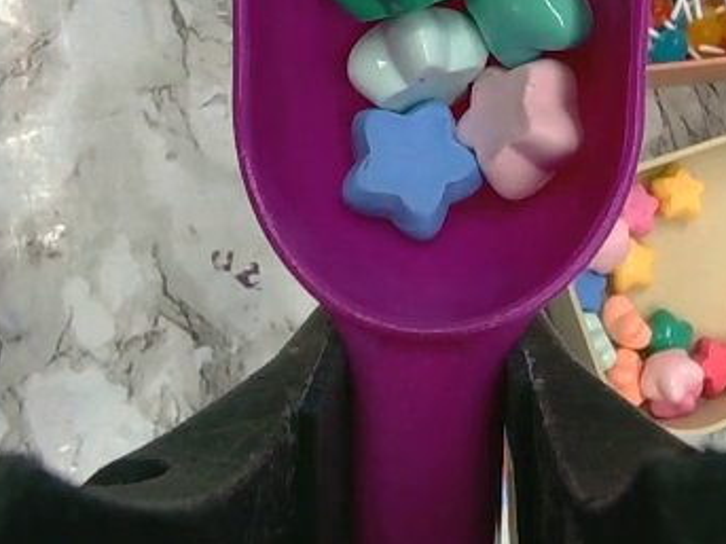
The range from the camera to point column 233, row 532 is 63 millimeters.
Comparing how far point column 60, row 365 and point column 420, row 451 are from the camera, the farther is point column 60, row 365.
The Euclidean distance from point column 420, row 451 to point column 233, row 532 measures 56 millimeters.
